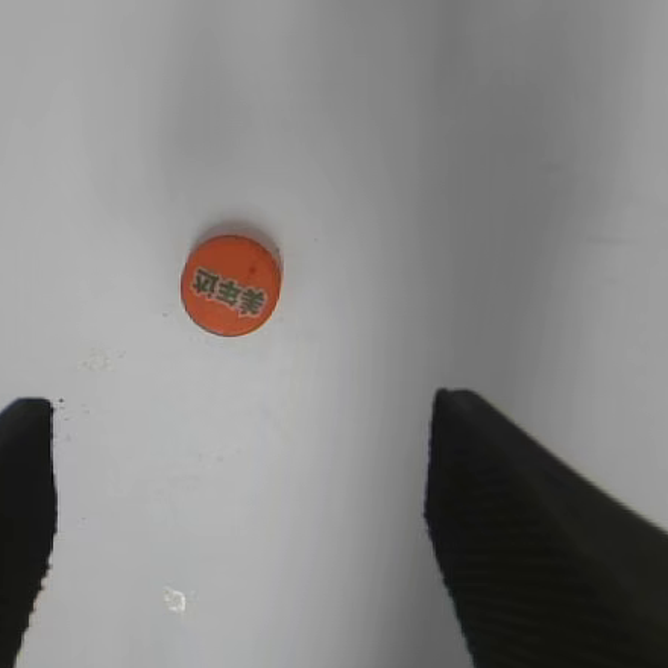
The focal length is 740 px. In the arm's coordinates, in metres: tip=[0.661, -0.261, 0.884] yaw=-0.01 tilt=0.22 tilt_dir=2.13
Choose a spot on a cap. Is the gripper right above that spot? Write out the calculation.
Cap: at (234, 281)
Where the gripper would land: (276, 305)
Error right in the image: about -0.011 m
Error up in the image: about 0.007 m
Image right, in the arm's axes = (cos(yaw), sin(yaw)) = (cos(-0.01), sin(-0.01)) = (1.000, -0.010)
Image up, in the arm's axes = (-sin(yaw), cos(yaw)) = (0.010, 1.000)
Move = error right * image right + error up * image up = -0.011 * (1.000, -0.010) + 0.007 * (0.010, 1.000) = (-0.011, 0.007) m
Goal = tip + move = (0.661, -0.261) + (-0.011, 0.007) = (0.650, -0.254) m
Length of the move = sqrt((-0.011)^2 + 0.007^2) = 0.013 m
Lined up (within 0.02 m)? 0.013 < 0.02, so yes
